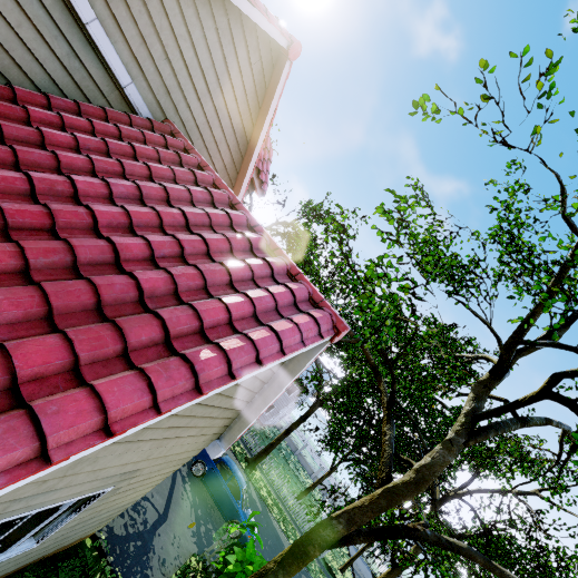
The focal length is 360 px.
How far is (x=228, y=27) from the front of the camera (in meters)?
6.49

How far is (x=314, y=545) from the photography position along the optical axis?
587cm

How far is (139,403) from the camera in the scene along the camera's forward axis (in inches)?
111

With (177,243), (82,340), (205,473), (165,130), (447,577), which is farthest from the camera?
(205,473)

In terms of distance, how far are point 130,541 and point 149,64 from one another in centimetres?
1031

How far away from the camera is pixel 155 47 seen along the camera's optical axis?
5.94 m

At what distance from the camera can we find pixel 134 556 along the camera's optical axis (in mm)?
8067

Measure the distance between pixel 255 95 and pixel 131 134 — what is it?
3248 mm

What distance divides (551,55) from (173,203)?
4895 mm

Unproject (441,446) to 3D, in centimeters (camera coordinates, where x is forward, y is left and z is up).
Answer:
(642, -276, -287)

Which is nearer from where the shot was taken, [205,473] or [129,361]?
[129,361]

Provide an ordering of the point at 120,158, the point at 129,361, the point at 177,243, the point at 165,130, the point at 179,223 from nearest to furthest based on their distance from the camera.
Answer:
the point at 129,361 < the point at 177,243 < the point at 179,223 < the point at 120,158 < the point at 165,130

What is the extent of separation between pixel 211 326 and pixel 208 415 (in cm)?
233

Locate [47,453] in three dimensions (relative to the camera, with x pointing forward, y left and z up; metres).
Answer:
(2.29, 1.63, -1.11)

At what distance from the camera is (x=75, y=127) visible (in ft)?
16.9

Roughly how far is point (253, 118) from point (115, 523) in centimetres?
1019

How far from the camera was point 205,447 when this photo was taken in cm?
755

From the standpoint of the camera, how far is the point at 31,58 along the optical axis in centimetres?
502

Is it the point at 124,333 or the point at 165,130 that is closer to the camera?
the point at 124,333

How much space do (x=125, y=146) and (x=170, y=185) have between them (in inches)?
37.5

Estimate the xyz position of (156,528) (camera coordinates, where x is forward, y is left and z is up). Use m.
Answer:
(9.59, 3.75, -6.77)

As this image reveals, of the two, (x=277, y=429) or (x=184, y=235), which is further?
(x=277, y=429)

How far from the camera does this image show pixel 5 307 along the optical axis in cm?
275
